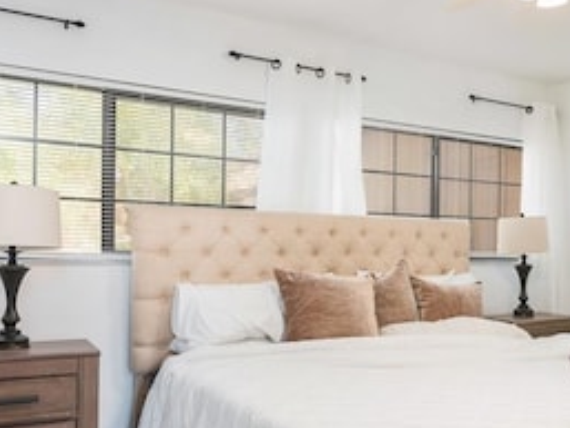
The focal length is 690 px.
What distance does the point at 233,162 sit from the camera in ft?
13.8

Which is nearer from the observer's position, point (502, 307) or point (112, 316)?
point (112, 316)

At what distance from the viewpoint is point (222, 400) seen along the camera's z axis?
259 centimetres

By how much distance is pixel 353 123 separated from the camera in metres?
4.32

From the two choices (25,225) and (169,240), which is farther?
(169,240)

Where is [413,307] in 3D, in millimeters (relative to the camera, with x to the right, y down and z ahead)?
(724, 524, 3822)

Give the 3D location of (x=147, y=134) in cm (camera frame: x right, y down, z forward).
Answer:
(-70, -42, 402)

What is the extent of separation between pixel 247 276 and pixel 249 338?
53cm

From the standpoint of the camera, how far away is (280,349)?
3207 mm

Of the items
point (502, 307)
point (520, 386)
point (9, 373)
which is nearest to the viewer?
point (520, 386)

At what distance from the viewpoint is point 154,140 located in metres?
4.03

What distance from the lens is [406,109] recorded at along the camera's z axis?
4.64m

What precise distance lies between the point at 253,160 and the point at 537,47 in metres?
1.94

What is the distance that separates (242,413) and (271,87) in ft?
7.40

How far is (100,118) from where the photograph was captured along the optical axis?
12.9ft

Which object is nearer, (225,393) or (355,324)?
(225,393)

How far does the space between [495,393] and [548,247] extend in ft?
8.30

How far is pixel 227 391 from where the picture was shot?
263cm

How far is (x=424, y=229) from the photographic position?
14.5ft

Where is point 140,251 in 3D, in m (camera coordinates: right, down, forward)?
(-0.68, 0.19, 3.71)

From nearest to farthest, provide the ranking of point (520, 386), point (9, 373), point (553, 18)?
point (520, 386)
point (9, 373)
point (553, 18)

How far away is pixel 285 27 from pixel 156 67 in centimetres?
80

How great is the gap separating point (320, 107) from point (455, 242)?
127cm
